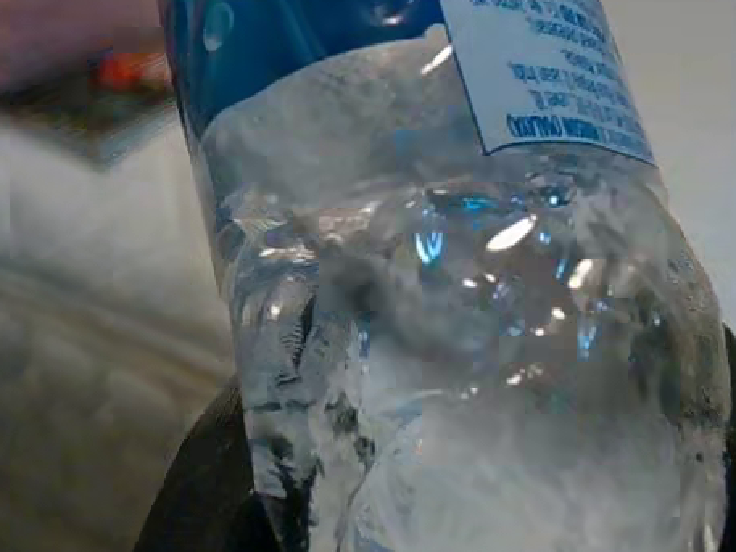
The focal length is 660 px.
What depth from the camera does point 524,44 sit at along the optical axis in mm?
68

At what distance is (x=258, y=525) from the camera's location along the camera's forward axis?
6.6 cm

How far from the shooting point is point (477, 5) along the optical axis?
0.068m

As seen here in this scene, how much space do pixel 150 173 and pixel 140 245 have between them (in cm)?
6.1

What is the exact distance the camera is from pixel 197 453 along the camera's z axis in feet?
0.235

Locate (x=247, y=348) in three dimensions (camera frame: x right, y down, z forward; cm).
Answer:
(-1.3, 0.8, 7.3)

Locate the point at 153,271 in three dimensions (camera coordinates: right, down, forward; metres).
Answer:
(-0.123, -0.003, 0.392)

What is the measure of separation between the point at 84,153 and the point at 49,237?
0.074 metres

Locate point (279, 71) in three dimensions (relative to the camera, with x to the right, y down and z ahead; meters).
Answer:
(-0.010, -0.022, 0.072)

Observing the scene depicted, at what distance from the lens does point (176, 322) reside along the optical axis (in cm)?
38.6

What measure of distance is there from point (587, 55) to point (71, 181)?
16.50 inches

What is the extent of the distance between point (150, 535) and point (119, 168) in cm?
40.9

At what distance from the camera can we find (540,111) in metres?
0.067

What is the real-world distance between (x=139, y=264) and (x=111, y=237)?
2.5 centimetres

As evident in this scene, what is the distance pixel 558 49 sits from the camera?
69 mm

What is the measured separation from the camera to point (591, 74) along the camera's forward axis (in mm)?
70

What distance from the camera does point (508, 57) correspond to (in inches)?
2.63
